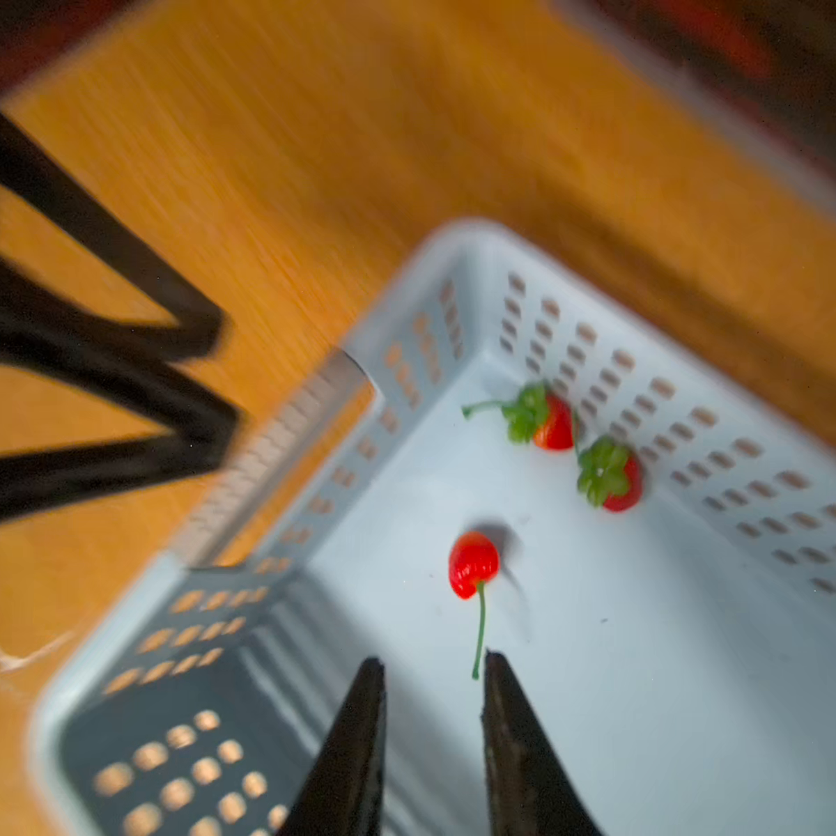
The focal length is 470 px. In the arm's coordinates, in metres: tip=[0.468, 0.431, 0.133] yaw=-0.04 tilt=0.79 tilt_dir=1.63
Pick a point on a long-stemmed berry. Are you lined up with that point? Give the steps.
Long-stemmed berry: pixel (474, 566)
Spot straight below the gripper: (418, 683)
Gap right in the image: about 0.014 m
Gap up in the image: about 0.025 m
Image right, in the arm's axes = (cos(yaw), sin(yaw)) = (cos(-0.04), sin(-0.04)) = (0.999, -0.040)
Image up, in the arm's axes = (-sin(yaw), cos(yaw)) = (0.040, 0.999)
Move = gap right * image right + gap up * image up = 0.014 * (0.999, -0.040) + 0.025 * (0.040, 0.999) = (0.015, 0.024) m
New position = tip + move = (0.468, 0.431) + (0.015, 0.024) = (0.483, 0.455) m
Length of the move = sqrt(0.015^2 + 0.024^2) = 0.028 m
Lined up (within 0.02 m)? 0.028 >= 0.02, so no
